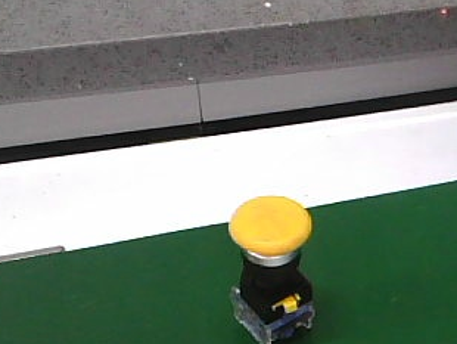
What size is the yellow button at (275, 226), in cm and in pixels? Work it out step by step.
Physical span: about 3.7 cm
Endpoints: (229, 226), (311, 226)
Span in the image = 311 - 229 = 82 px
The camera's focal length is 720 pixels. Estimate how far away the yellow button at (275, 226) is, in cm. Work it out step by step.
Distance = focal length * physical span / span in the image = 720 * 3.7 / 82 = 32.5 cm
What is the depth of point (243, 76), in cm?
58.6
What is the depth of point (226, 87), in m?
0.59
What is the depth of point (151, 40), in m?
0.54
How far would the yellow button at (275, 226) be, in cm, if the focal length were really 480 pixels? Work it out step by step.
Distance = focal length * physical span / span in the image = 480 * 3.7 / 82 = 21.7 cm
